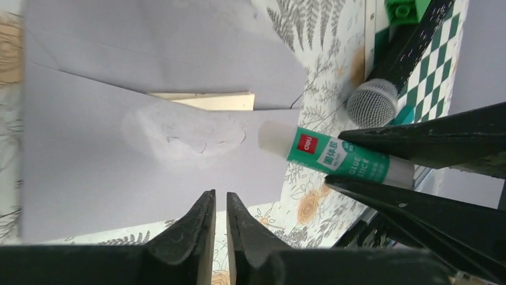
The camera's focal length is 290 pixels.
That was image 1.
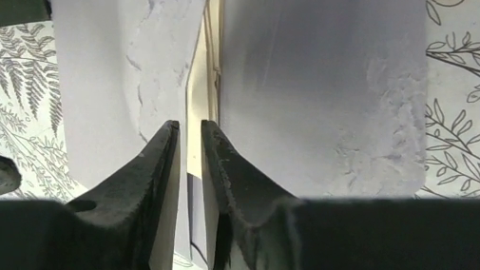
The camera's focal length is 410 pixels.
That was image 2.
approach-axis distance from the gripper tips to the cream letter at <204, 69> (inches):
0.9
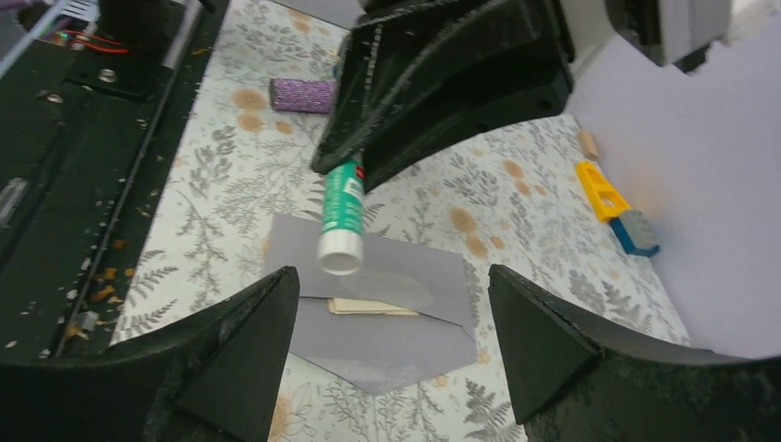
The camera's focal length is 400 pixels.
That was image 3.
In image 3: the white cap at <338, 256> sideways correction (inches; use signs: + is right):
-0.9
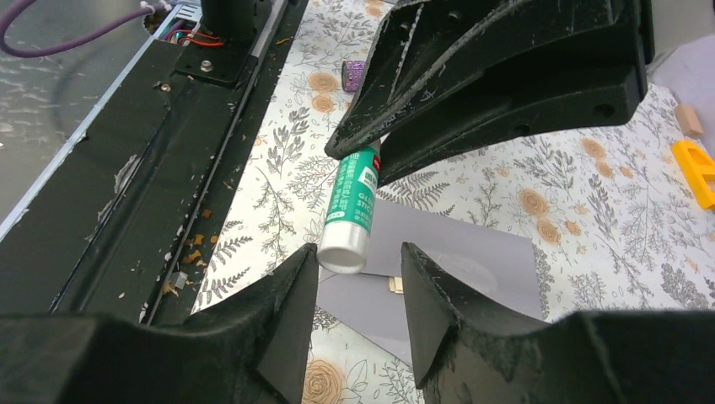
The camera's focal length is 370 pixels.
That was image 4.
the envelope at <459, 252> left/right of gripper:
right
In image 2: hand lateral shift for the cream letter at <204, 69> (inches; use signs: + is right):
0.2
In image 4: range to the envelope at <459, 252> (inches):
14.7
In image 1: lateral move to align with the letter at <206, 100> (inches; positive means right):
-0.4
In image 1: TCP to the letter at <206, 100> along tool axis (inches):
3.3
